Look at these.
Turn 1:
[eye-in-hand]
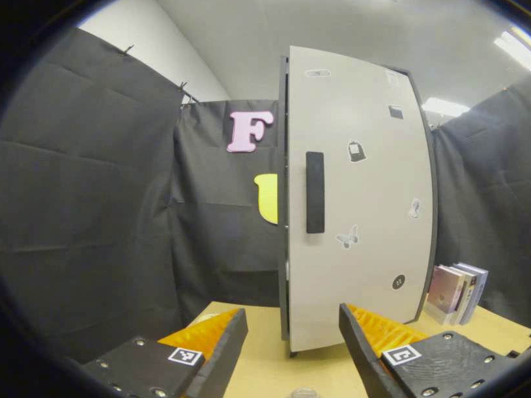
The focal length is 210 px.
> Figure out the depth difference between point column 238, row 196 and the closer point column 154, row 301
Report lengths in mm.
364mm
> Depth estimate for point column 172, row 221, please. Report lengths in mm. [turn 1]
1091mm
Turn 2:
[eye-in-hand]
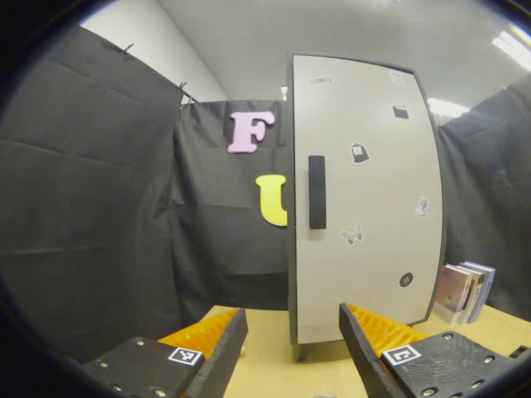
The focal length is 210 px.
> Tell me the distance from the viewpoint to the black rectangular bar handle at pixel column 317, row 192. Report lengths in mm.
402mm
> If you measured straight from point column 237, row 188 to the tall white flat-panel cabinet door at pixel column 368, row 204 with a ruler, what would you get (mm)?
865mm
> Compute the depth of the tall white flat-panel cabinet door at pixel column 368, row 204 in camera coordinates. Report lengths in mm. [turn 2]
413mm
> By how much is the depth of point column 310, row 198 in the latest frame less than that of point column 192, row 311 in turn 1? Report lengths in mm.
606mm
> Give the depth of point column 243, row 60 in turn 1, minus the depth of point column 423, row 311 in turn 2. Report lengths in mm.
2005mm
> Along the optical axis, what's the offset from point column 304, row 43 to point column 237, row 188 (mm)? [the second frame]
-681mm
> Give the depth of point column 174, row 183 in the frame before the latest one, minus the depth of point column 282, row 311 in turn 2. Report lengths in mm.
355mm
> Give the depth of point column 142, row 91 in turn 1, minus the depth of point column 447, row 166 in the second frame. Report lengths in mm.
-136mm
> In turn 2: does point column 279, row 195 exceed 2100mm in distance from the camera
no
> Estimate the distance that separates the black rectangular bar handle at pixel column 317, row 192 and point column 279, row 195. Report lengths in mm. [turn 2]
747mm
